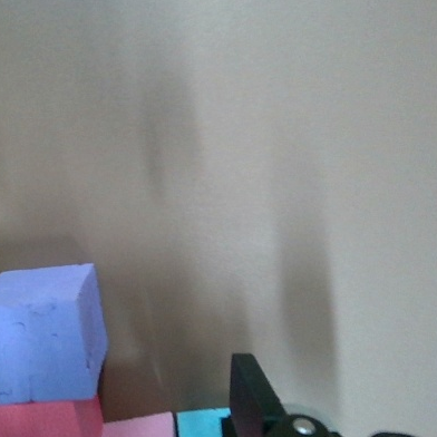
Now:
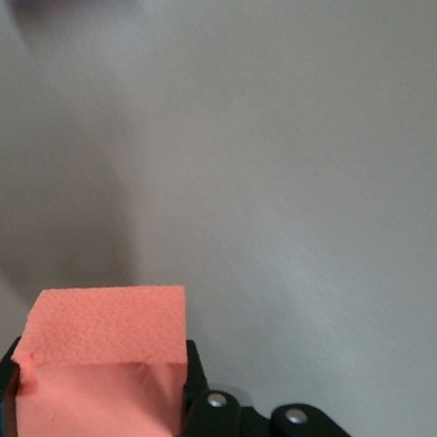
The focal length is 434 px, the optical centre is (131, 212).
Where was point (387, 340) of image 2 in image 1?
out of view
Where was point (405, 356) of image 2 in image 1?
out of view
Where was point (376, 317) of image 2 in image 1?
out of view
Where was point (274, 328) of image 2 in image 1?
[353, 50]
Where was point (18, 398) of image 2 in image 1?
on the gripper
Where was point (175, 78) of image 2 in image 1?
out of view
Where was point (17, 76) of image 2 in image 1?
out of view
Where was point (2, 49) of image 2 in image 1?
out of view
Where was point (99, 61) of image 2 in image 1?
out of view
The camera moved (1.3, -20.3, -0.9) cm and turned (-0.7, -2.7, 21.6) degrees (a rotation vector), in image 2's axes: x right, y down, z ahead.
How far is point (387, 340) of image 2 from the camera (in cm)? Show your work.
Same point in image 1: out of view, so can't triangulate
Depth by eye ~ 24.6 cm
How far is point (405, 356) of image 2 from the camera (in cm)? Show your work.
Same point in image 1: out of view, so can't triangulate
Depth by eye ~ 24.8 cm
